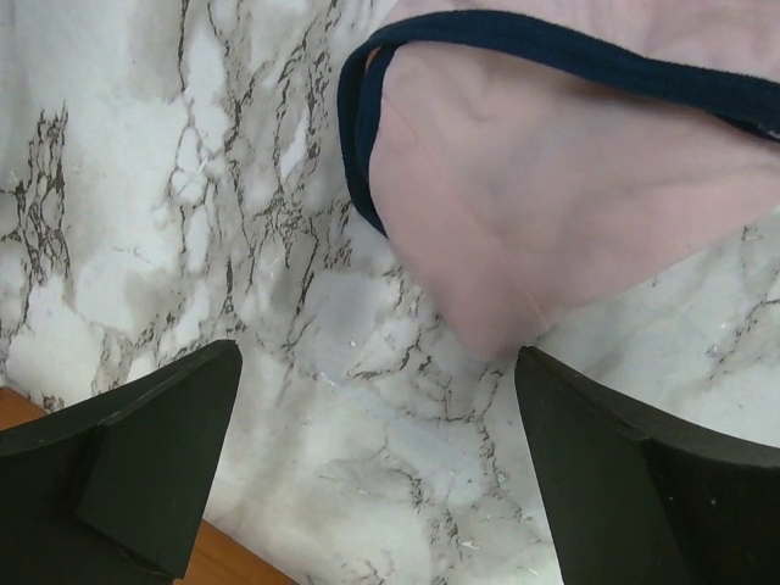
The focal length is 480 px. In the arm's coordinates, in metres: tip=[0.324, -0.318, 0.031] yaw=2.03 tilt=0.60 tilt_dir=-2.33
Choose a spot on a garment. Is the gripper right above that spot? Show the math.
Garment: pixel (545, 151)
Where the gripper would land: (383, 341)
Error right in the image: about 0.047 m
Error up in the image: about 0.061 m
Image right, in the arm's axes = (cos(yaw), sin(yaw)) = (cos(2.03), sin(2.03)) = (-0.443, 0.896)
Image up, in the arm's axes = (-sin(yaw), cos(yaw)) = (-0.896, -0.443)
Move = error right * image right + error up * image up = 0.047 * (-0.443, 0.896) + 0.061 * (-0.896, -0.443) = (-0.075, 0.015) m
New position = tip + move = (0.324, -0.318) + (-0.075, 0.015) = (0.249, -0.303) m
Distance to move = sqrt((-0.075)^2 + 0.015^2) = 0.076 m
Lined up (within 0.02 m)? 0.076 >= 0.02, so no
